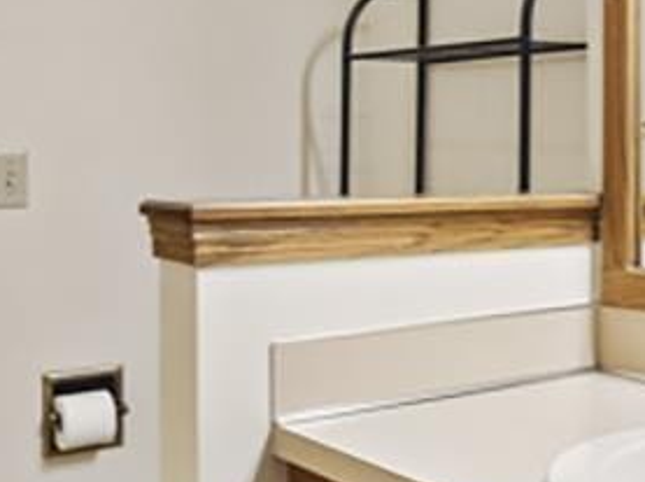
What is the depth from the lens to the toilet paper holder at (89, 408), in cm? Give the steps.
Opposite edges: (84, 371), (84, 457)
Actual size across the line of sight: about 17.6 cm
Apparent size = 457 - 371 = 86 px
Focal length: about 1210 px
Distance = focal length * actual size / apparent size = 1210 * 17.6 / 86 = 247.6 cm
